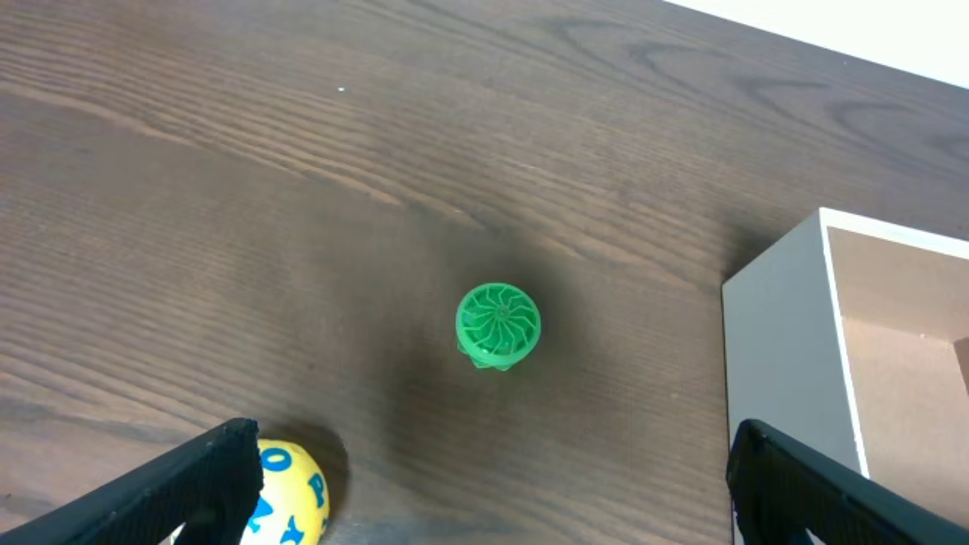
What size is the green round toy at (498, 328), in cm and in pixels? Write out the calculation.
Real size ≈ 5.4 cm
Endpoints: (498, 282), (498, 370)
Size in the image = 370 − 282 = 88 px
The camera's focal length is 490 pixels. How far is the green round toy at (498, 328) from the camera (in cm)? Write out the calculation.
Distance from the camera = focal length × real size / size in the image = 490 × 5.4 / 88 = 30.1 cm
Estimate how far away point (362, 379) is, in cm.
29.4
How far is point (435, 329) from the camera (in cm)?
31.6
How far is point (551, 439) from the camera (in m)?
0.294
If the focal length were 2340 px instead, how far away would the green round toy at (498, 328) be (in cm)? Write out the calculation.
Distance from the camera = focal length × real size / size in the image = 2340 × 5.4 / 88 = 143.6 cm
